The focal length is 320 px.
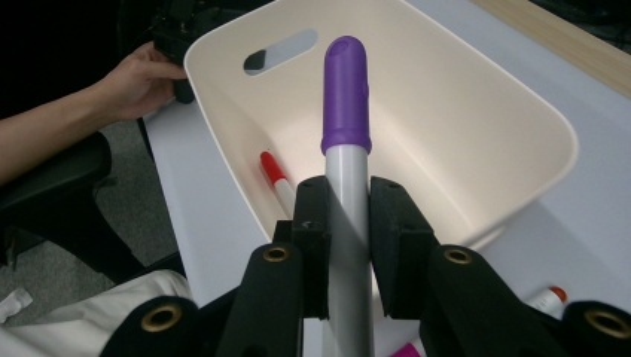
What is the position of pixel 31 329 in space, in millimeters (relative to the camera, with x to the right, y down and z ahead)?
(-303, 162, 345)

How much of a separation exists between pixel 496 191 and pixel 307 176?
0.601ft

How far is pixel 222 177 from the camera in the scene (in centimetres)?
38.2

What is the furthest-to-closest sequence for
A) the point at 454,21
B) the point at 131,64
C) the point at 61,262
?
1. the point at 61,262
2. the point at 454,21
3. the point at 131,64

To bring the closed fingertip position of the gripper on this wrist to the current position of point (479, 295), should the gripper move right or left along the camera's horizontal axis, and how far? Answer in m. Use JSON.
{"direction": "right", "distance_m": 0.021}

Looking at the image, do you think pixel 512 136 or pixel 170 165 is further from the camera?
pixel 170 165

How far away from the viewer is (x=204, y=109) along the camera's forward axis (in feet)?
0.789

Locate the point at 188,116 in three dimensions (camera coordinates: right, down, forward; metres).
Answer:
(-0.175, -0.085, 0.446)

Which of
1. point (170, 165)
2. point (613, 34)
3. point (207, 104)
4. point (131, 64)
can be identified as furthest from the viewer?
point (613, 34)

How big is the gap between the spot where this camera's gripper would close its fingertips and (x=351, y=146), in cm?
1.9

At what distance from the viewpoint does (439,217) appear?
12.22 inches

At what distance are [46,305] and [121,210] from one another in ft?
1.230

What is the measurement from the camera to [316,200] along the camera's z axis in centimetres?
9.1

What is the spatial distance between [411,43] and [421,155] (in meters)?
0.115

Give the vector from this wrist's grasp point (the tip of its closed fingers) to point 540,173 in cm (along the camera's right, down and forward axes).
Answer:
(13.6, -1.0, 9.4)

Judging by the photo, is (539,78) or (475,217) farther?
(539,78)

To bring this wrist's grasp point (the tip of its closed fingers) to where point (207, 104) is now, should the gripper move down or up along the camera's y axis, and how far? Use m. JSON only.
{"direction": "up", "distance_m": 0.067}

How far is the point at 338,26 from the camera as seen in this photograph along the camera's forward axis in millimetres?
332

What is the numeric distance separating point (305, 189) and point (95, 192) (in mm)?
1493

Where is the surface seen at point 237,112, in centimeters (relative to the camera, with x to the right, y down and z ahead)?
(-8.3, -7.1, 34.5)

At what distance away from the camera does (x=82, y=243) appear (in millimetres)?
487

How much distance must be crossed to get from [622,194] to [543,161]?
0.178 meters

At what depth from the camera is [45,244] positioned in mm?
1206

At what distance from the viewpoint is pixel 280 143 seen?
0.388 m

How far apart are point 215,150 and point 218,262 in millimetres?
146

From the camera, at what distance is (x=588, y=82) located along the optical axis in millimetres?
374
